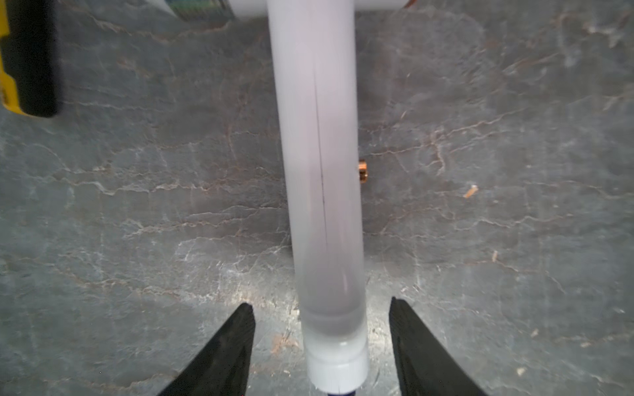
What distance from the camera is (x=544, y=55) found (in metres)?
0.119

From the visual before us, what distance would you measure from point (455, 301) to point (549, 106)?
0.378ft

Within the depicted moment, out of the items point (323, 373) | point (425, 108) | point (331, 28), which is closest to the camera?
point (331, 28)

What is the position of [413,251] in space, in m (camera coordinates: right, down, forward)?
(0.054, 0.032, 0.127)

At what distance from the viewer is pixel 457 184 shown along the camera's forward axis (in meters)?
0.125

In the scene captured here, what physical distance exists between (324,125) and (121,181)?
0.392 ft

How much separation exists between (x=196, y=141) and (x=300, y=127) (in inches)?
2.83

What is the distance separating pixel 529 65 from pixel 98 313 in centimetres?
27.5

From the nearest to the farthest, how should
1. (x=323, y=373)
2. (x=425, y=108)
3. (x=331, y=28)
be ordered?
(x=331, y=28), (x=323, y=373), (x=425, y=108)

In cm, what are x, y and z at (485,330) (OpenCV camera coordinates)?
(9.9, 7.8, 13.2)

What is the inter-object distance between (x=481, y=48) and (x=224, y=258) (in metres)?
0.178

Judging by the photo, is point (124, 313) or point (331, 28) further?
point (124, 313)

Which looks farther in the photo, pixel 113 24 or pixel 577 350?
pixel 577 350

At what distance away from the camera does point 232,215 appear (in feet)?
0.407

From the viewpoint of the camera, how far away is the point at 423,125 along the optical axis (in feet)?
0.399

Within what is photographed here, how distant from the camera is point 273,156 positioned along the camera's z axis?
0.122m

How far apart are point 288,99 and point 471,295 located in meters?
0.143

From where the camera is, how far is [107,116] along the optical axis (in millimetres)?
119

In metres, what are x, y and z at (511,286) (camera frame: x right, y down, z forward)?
(0.113, 0.052, 0.130)

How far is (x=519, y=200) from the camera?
12.6cm

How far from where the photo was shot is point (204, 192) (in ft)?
0.403

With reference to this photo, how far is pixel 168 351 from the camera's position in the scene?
13.1 cm
